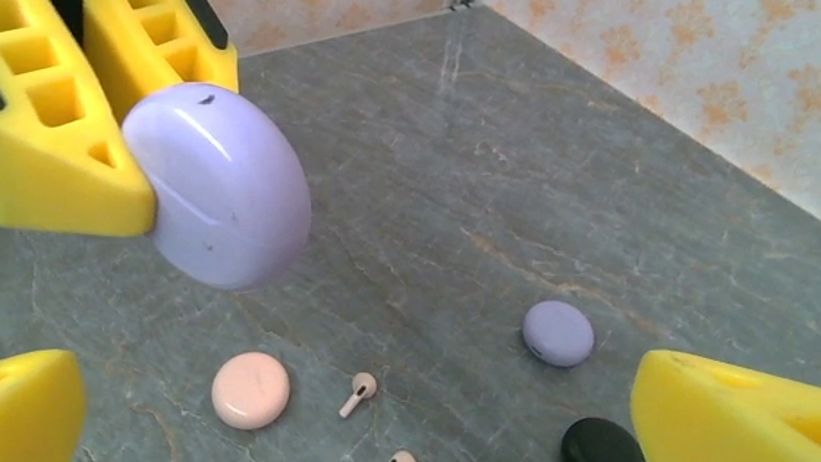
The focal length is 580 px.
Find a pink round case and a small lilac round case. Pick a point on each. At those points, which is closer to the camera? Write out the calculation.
Pink round case: at (248, 389), depth ≈ 36.3 cm
Small lilac round case: at (559, 333), depth ≈ 40.4 cm
Depths: 36.3 < 40.4
Closer: pink round case
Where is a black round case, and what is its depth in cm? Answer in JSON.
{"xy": [604, 461], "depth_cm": 33.7}
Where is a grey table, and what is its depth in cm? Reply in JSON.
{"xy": [469, 198], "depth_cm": 53.4}
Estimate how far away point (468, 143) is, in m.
0.600
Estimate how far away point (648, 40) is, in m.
0.671
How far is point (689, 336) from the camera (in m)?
0.430
